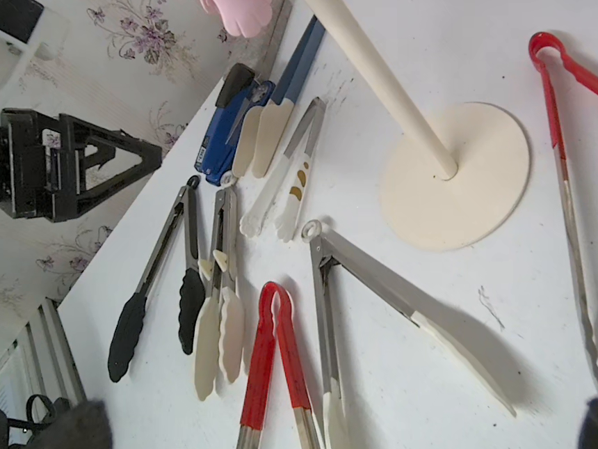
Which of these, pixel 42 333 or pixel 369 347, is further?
pixel 42 333

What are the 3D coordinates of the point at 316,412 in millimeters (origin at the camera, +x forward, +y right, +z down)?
(406, 17, 141)

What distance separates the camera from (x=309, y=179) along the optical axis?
52.7 centimetres

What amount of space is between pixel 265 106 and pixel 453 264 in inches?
14.27

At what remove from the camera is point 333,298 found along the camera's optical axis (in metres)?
0.439

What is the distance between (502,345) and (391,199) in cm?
15.8

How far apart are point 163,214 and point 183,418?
28.3cm

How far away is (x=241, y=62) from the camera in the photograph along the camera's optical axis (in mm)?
669

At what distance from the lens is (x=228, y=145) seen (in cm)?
61.9

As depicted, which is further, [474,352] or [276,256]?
[276,256]

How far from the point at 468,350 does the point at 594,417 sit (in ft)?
0.883

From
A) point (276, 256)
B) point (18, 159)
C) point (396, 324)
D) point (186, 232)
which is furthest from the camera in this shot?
point (186, 232)

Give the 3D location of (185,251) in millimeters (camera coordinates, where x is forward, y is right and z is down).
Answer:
(615, -141, 28)

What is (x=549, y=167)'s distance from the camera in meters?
0.357

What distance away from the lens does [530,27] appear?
420 mm

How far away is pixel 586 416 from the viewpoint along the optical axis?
0.093 m

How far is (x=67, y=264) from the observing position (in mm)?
802

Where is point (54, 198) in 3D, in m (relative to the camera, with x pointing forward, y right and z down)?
(0.324, -0.160, -0.018)

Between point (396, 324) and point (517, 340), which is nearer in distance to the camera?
point (517, 340)

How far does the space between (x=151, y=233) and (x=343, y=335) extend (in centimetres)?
37.0

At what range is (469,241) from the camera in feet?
1.228

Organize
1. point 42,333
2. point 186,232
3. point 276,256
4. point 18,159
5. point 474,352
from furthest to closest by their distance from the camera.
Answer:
point 42,333 → point 186,232 → point 276,256 → point 474,352 → point 18,159

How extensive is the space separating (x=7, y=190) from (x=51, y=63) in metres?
0.434
